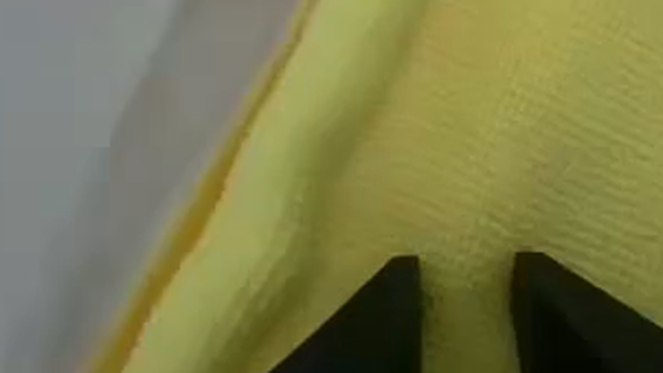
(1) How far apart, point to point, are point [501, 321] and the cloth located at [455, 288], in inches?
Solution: 0.3 in
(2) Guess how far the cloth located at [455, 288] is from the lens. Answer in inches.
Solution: 4.3 in
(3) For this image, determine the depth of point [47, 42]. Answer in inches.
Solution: 5.3 in
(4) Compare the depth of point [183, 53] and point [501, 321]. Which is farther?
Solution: Point [183, 53]
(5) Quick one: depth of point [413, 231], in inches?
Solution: 4.4 in
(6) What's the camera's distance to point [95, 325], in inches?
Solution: 4.9 in
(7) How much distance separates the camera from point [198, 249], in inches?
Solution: 4.5 in
